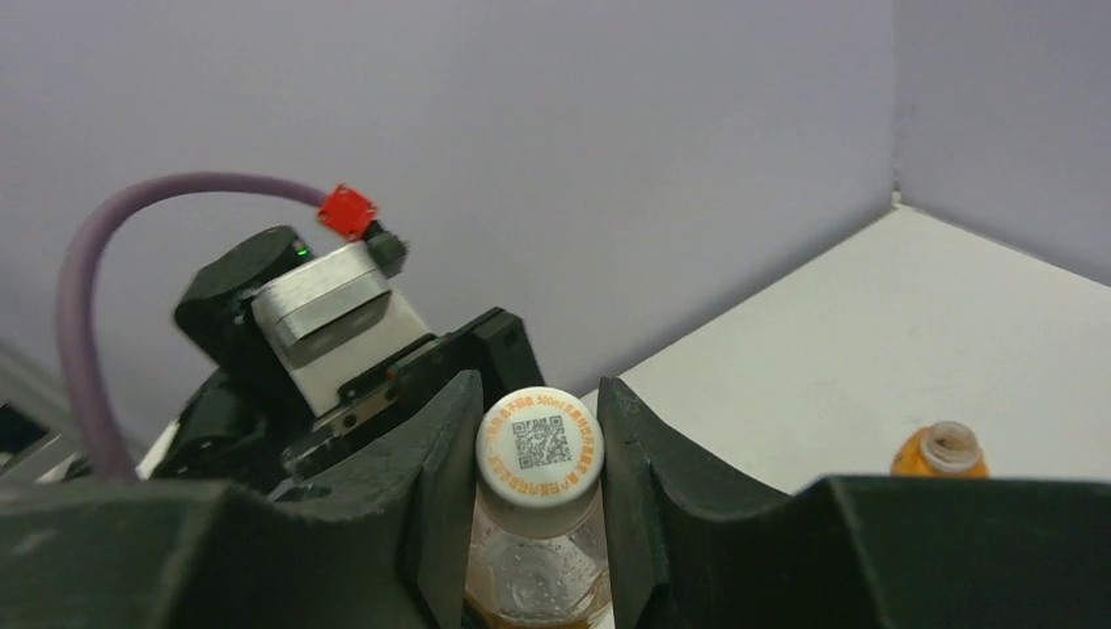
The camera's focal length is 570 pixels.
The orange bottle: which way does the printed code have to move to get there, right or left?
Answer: right
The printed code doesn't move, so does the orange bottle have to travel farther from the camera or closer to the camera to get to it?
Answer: closer
